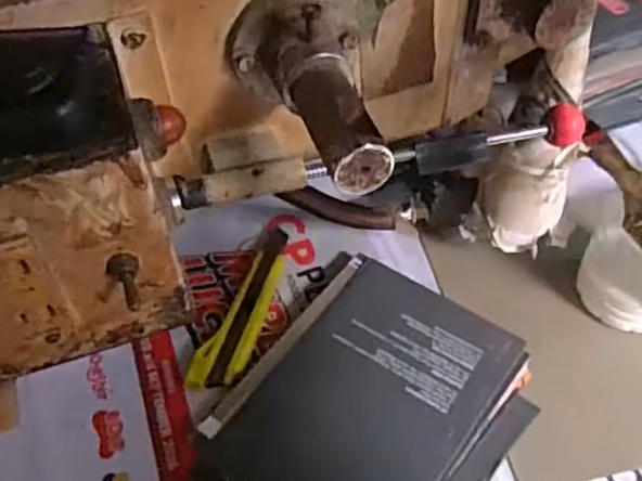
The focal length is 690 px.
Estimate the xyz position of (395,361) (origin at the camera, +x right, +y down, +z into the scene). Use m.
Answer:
(0.057, 0.093, 0.529)

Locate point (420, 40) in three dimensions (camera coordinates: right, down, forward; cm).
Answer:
(5.8, -11.7, 40.3)

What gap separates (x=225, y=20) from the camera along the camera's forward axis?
0.359 m

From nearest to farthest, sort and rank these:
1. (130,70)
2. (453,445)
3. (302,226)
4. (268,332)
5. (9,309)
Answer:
(9,309)
(130,70)
(453,445)
(268,332)
(302,226)

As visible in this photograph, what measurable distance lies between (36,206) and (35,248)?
0.088 feet

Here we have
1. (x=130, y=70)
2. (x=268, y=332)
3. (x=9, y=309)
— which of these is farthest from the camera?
(x=268, y=332)

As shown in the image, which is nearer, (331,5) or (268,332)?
(331,5)

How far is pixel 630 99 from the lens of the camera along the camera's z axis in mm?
700

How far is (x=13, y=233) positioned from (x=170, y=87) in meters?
0.127

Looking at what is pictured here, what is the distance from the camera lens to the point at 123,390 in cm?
54.3

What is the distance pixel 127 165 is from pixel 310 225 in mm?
374

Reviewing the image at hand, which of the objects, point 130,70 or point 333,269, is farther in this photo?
point 333,269

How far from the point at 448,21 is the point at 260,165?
0.139 metres

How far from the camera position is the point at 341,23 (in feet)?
1.216

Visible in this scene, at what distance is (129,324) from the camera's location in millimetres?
364

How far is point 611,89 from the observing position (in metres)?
0.675

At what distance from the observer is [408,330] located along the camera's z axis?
55.0cm

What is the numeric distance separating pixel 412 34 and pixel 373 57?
26 mm

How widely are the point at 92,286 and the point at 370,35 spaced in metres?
0.205

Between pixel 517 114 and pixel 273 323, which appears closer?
pixel 517 114

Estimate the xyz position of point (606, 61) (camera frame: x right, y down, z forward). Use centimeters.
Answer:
(27.9, -17.5, 67.1)

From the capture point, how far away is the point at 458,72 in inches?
17.23

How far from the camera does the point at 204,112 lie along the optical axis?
396 mm
